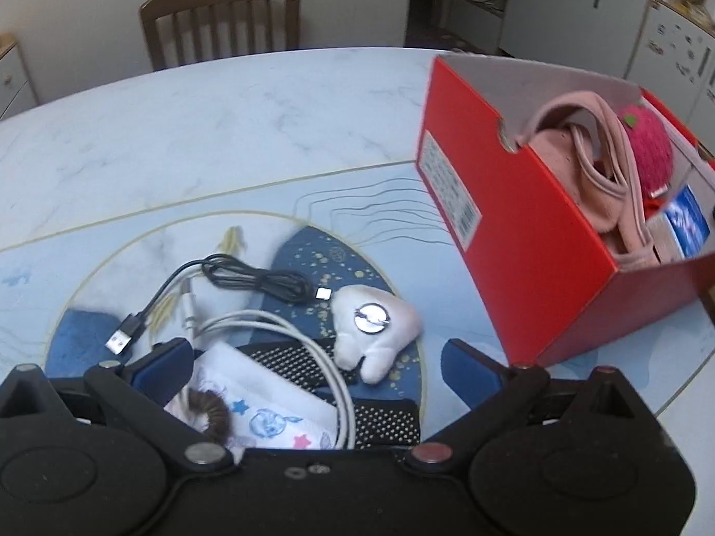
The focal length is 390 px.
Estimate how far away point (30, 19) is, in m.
0.74
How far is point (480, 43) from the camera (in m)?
2.31
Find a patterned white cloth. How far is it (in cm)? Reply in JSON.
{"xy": [267, 402], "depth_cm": 19.7}
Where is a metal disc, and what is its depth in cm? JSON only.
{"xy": [375, 327], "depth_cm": 20.7}
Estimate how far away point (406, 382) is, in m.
0.21
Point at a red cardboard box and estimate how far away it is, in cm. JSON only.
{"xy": [525, 231], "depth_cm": 18.9}
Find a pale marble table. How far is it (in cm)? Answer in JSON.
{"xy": [132, 149], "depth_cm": 35.8}
